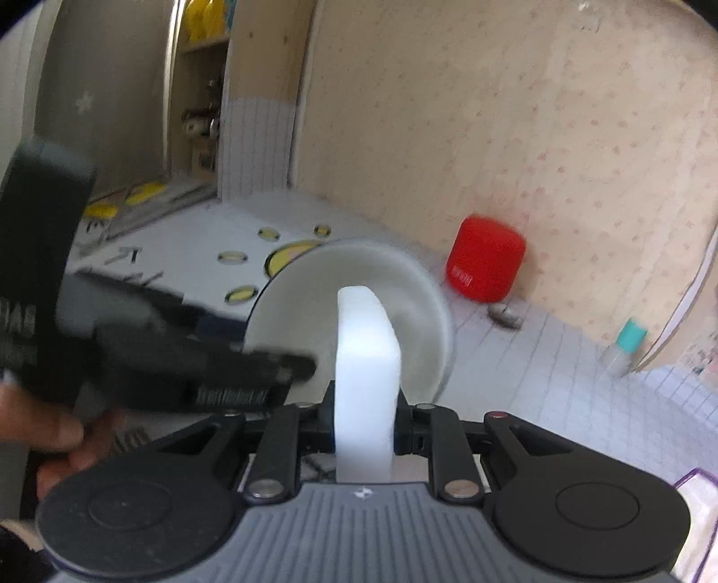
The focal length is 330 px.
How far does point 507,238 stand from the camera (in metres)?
0.318

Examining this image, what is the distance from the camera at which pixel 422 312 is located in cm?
16.5

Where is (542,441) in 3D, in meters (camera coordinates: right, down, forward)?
(0.045, 0.033, 0.071)

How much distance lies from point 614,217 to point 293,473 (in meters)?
0.378

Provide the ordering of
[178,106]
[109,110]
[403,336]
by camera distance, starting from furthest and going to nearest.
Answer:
[178,106] > [109,110] > [403,336]

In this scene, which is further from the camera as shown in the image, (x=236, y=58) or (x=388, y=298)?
(x=236, y=58)

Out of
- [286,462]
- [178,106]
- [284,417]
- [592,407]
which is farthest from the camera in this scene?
[178,106]

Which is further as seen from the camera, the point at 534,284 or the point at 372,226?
the point at 372,226

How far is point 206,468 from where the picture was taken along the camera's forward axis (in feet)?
0.189

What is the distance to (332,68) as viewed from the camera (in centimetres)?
39.8

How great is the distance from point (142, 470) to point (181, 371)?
0.175 ft

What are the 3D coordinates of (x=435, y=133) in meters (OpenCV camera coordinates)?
(0.089, -0.220, 0.365)

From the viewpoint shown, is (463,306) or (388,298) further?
(463,306)

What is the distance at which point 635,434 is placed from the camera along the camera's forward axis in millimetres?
220

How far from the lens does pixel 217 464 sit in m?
0.062

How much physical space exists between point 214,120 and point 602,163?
1.599 feet

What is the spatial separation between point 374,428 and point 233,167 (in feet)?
1.570

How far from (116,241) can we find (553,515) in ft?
1.512

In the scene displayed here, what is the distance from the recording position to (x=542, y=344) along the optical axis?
0.312 m

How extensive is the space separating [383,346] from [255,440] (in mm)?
44

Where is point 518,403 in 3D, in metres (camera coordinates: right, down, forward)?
(0.125, 0.075, 0.242)

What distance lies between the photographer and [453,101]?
32.8 cm

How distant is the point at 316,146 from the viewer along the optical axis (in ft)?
1.595
